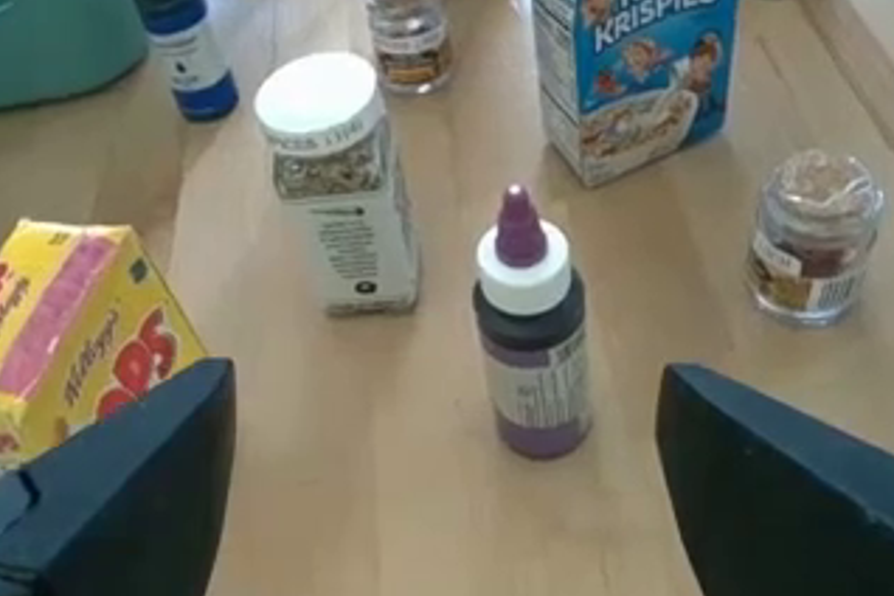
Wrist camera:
At what distance from the camera does the white-capped jar at (324, 119) appear? A rough figure will do. about 319 millimeters
Planning a pinch grasp on the white-capped jar at (324, 119): how wide is it? A rough figure will do. about 46 millimeters
What's the actual width across the purple-capped bottle at (529, 285)? A rough figure will do. about 32 millimeters
the depth at the yellow box? A rough figure will do. about 257 millimeters
